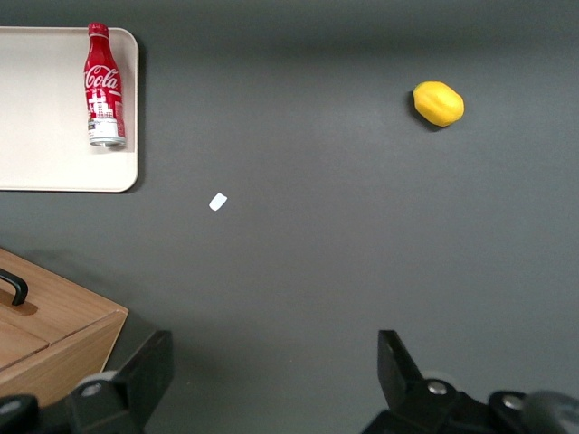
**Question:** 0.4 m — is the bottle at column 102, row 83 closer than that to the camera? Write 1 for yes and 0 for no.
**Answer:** 0

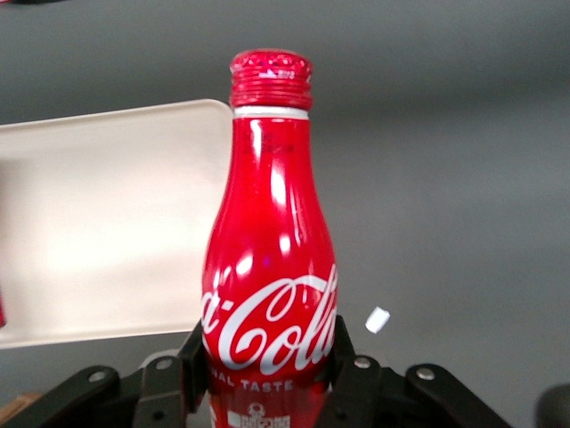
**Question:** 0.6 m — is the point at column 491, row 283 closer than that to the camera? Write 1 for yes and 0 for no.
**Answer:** 1

